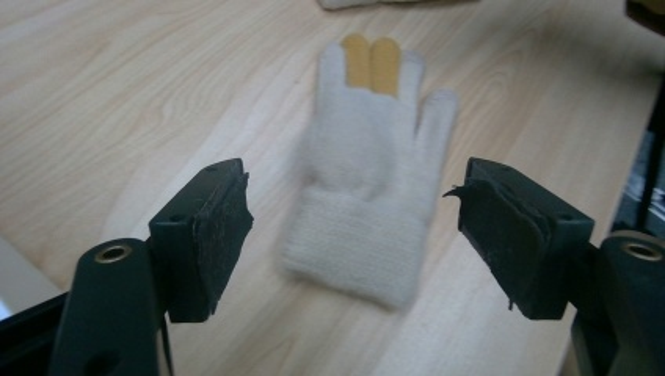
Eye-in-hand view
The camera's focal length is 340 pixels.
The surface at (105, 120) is 0.00 metres above the work surface.
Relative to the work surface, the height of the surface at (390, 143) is 0.02 metres.
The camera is 0.19 metres above the work surface.
